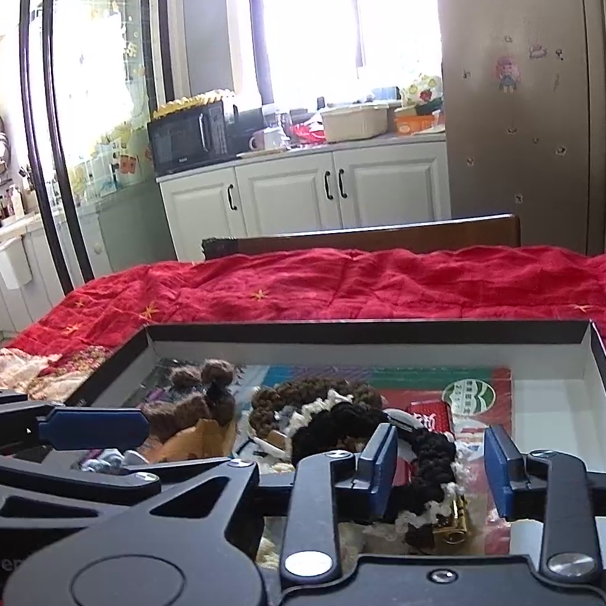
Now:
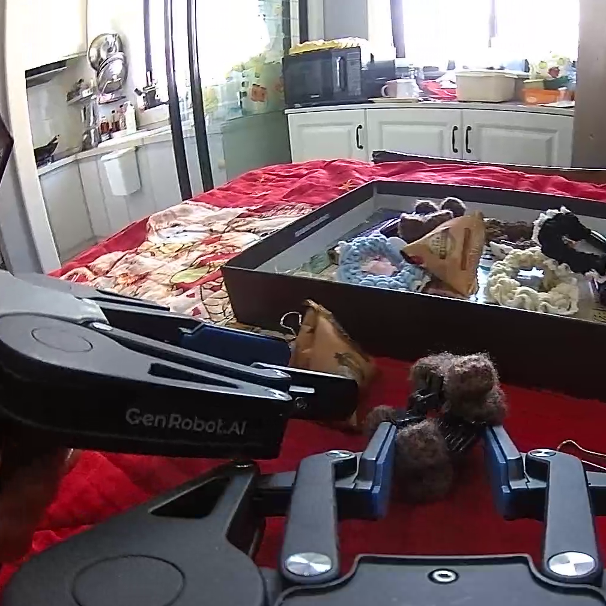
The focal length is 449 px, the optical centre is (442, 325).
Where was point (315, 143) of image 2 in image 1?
[188, 210]
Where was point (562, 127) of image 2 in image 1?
[439, 154]
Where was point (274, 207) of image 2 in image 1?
[72, 356]
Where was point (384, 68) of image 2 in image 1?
[250, 118]
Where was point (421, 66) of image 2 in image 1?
[288, 111]
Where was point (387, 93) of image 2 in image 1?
[255, 146]
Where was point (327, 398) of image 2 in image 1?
out of view
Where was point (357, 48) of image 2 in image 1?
[219, 102]
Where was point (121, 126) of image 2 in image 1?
[10, 212]
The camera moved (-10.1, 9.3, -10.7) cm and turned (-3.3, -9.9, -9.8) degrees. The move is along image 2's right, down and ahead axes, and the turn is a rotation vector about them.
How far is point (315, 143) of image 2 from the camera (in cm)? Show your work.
In image 1: (188, 210)
Lens distortion: too large to triangulate
Depth by eye ≈ 196.7 cm
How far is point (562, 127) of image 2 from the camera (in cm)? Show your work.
In image 1: (439, 154)
Lens distortion: too large to triangulate
Depth by eye ≈ 155.6 cm
